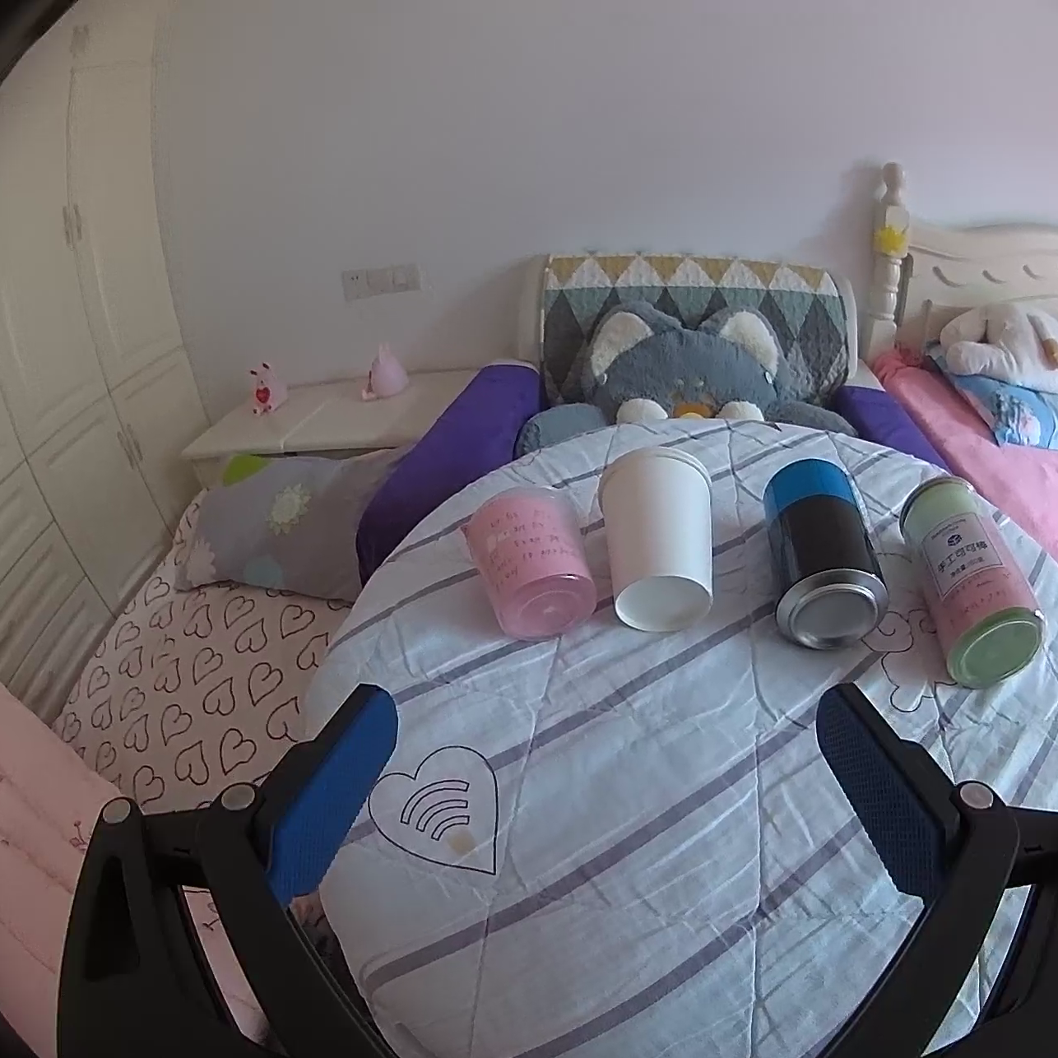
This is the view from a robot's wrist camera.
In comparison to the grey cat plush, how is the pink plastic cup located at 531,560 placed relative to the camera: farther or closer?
closer

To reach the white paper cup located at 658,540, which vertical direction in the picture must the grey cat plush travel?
down

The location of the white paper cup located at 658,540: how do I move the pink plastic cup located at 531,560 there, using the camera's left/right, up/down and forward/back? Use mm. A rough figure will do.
right by 66 millimetres, up by 10 millimetres and forward by 10 millimetres

